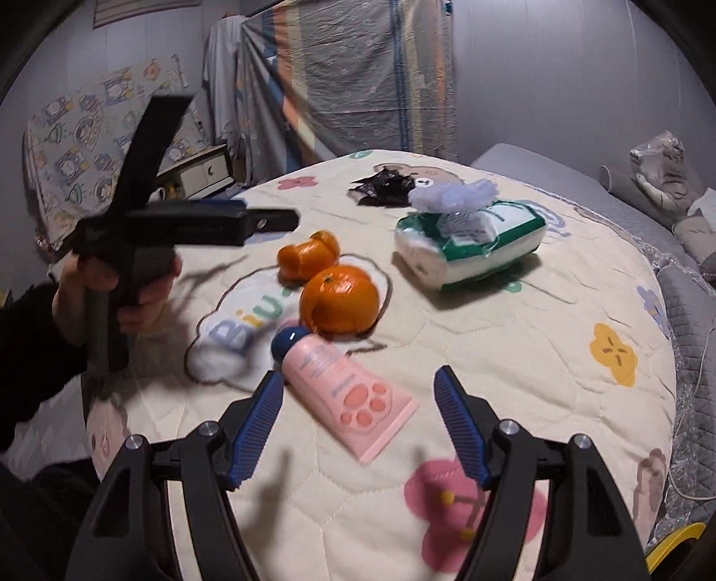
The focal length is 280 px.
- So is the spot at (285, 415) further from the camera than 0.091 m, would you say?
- yep
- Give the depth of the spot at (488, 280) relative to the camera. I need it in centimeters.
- 24.6 cm
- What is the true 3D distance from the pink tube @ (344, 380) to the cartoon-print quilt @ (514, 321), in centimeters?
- 15.2 cm
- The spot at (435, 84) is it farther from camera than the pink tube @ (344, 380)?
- yep
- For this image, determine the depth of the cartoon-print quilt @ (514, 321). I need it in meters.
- 0.206 m
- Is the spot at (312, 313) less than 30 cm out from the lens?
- yep
